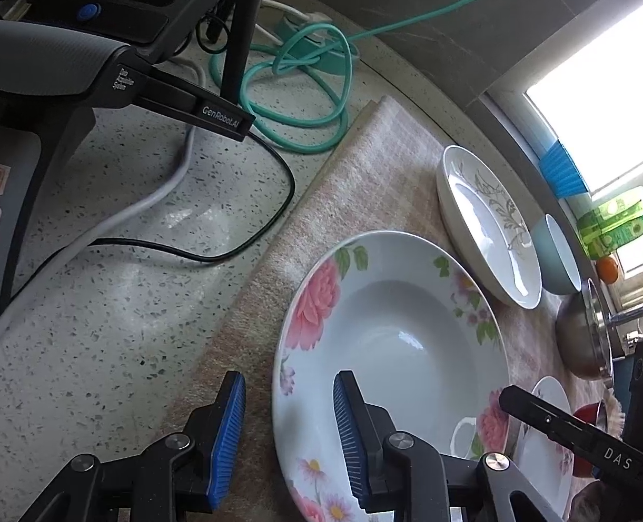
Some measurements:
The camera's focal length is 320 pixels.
camera-to-pixel x=381, y=278 distance ... 18 centimeters
Distance (pixel x=376, y=157, pixel x=22, y=399) ... 29 centimeters
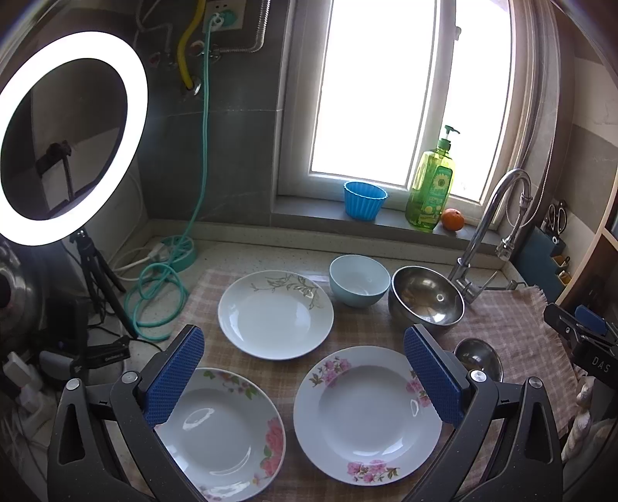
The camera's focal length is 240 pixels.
camera-to-pixel x=170, y=434 distance ... 19 centimeters
Distance (pixel x=424, y=282, pixel x=170, y=434) ... 47 centimeters
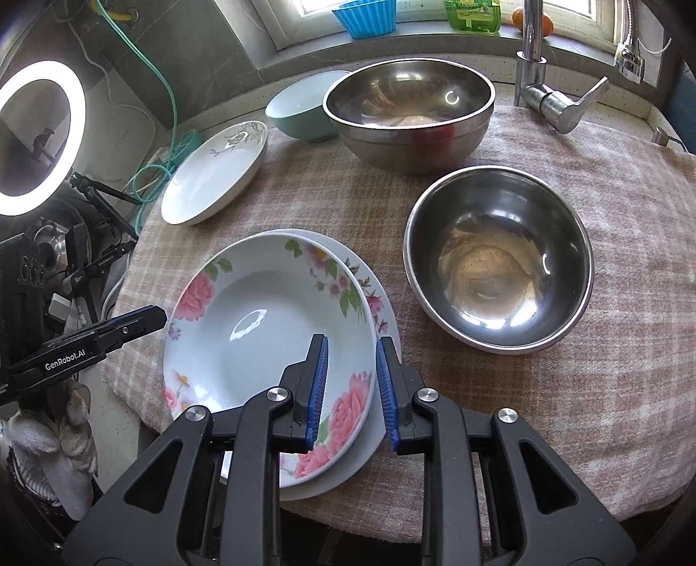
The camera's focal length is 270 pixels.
camera-to-pixel x=230, y=219 distance ... 27 centimeters
Distance (pixel x=527, y=401, pixel x=416, y=271) ... 11 centimeters
